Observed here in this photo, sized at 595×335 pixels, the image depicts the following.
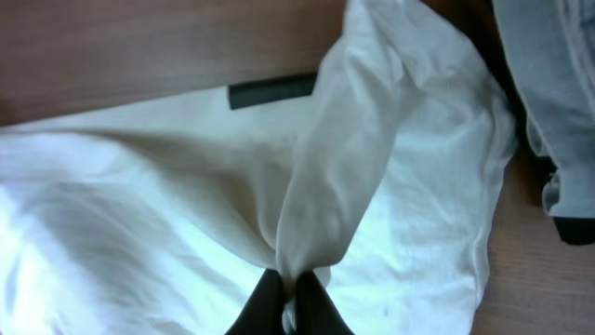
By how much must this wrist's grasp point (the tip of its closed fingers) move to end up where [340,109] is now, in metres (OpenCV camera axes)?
(0.026, -0.067, 0.076)

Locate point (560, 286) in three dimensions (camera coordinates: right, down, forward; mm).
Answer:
(186, 84, 209)

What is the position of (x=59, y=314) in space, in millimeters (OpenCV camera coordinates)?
(-328, 206, 417)

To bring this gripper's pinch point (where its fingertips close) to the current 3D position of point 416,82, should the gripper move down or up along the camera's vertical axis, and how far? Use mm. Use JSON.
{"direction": "up", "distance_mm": 89}

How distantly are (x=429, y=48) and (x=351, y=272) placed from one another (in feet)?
0.571

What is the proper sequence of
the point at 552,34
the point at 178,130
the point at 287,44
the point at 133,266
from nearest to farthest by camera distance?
the point at 552,34 → the point at 287,44 → the point at 178,130 → the point at 133,266

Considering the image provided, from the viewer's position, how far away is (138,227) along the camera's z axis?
0.328m

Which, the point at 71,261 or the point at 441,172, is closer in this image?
the point at 441,172

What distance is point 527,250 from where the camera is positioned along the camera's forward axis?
211 mm

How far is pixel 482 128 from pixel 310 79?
0.121 meters

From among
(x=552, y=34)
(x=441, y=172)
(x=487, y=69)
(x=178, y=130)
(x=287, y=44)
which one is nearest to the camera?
(x=552, y=34)

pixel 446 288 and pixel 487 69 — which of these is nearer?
pixel 487 69

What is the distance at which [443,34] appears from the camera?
0.604 ft

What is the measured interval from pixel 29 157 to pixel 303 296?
43.7 centimetres

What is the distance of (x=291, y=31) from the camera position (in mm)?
228

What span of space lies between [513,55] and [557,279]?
0.161 m

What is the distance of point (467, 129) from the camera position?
18.8 cm

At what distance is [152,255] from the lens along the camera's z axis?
33.1 centimetres

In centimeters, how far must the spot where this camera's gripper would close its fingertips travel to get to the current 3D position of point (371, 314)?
18.6

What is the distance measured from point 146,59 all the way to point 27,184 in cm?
25.3

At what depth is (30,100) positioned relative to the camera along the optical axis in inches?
13.31

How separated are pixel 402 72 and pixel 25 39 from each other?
385 mm

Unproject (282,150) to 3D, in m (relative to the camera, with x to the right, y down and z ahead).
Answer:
(-0.010, -0.014, 0.253)

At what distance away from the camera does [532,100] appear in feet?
0.520

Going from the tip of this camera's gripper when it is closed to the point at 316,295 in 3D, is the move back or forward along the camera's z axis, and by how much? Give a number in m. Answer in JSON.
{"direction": "back", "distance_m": 0.025}

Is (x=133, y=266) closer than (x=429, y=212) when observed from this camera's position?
No

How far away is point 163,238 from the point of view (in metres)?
0.321
